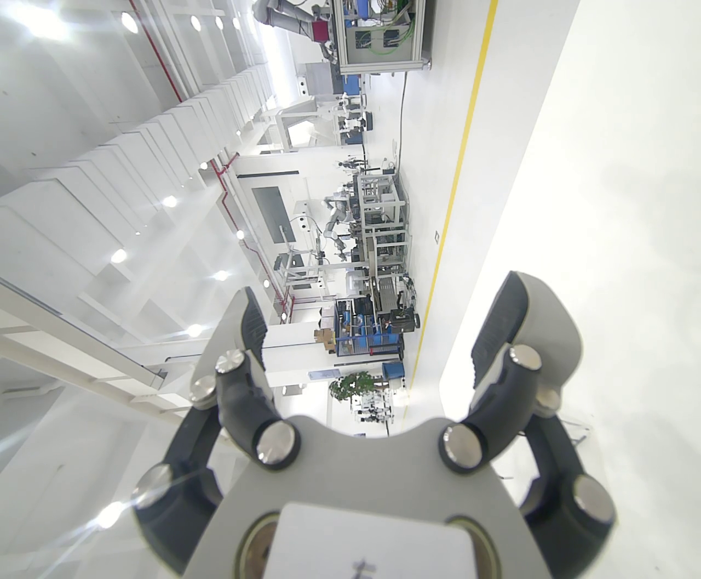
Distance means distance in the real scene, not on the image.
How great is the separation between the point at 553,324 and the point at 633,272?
0.198 meters

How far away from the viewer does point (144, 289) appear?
3300 mm

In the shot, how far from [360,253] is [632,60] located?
4.611m

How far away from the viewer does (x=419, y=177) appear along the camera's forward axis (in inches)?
129.65

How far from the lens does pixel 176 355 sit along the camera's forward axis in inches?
190.78

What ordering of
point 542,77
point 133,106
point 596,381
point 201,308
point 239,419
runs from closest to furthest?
point 239,419
point 596,381
point 542,77
point 133,106
point 201,308

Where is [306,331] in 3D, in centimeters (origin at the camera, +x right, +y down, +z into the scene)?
(-157.1, 145.7, 587.7)

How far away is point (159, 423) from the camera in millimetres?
4706

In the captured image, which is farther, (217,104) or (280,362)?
(280,362)

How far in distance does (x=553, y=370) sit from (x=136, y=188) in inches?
157.27

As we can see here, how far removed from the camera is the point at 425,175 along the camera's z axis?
3018 millimetres

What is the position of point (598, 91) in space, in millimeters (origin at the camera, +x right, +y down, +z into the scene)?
(200, -158, 215)

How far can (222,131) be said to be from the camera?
417.1 cm

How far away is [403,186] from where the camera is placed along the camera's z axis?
4.398 meters

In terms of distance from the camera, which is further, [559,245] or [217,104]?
[217,104]

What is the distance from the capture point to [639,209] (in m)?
0.194

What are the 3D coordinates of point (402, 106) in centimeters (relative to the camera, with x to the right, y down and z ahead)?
(48.6, -256.6, 378.9)

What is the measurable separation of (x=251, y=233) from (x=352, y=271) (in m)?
3.174

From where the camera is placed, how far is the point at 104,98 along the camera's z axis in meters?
2.921

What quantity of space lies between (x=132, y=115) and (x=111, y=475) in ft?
18.008

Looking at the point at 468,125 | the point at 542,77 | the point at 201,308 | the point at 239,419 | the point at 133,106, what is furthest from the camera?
the point at 201,308

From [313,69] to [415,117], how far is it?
147.41 inches

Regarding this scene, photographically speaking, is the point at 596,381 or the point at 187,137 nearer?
the point at 596,381
